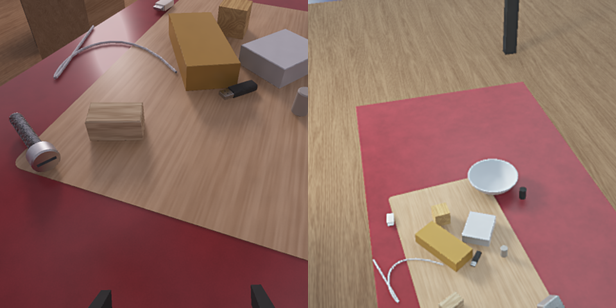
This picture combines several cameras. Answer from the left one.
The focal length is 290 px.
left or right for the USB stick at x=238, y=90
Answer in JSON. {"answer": "right"}
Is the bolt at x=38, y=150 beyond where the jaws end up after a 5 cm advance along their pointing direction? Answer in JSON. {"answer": true}
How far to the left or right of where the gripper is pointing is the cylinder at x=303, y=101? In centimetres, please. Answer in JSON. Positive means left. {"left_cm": -11.6}
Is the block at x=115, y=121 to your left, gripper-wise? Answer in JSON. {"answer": true}
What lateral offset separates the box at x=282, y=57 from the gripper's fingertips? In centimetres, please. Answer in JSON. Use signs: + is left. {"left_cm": -10.9}
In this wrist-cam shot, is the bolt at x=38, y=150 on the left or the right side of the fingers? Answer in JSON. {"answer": "left"}
